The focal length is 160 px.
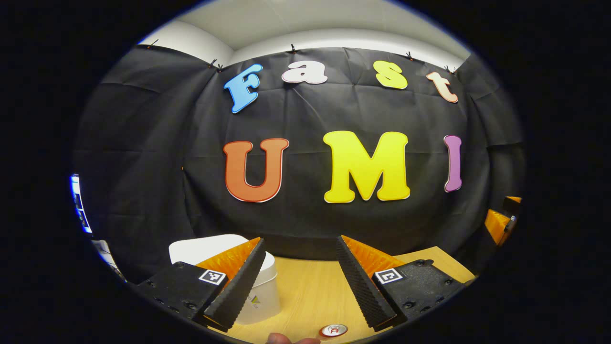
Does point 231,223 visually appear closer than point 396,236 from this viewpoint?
No

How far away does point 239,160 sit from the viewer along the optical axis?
0.625 m

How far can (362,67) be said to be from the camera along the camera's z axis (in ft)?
1.767

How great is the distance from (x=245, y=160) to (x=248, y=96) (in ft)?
1.253

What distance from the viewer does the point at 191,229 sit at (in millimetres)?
626

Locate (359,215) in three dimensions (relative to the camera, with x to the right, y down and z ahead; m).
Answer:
(0.203, 0.168, 0.529)

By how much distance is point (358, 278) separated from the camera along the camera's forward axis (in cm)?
7.3

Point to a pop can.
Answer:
[333,330]

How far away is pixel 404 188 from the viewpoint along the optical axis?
19.42 inches

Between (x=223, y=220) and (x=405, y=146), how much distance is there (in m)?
0.886

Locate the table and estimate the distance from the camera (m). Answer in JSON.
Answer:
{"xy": [310, 286], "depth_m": 0.414}

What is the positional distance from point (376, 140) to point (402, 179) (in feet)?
0.651

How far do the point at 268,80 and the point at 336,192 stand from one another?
70.2cm

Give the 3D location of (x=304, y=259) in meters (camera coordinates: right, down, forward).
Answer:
(-0.003, 0.427, 0.593)

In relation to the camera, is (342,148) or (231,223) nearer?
(342,148)

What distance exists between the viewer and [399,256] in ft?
1.639

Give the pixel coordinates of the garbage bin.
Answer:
(260, 291)

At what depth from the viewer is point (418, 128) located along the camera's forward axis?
480 millimetres

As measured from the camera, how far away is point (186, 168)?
63.6cm
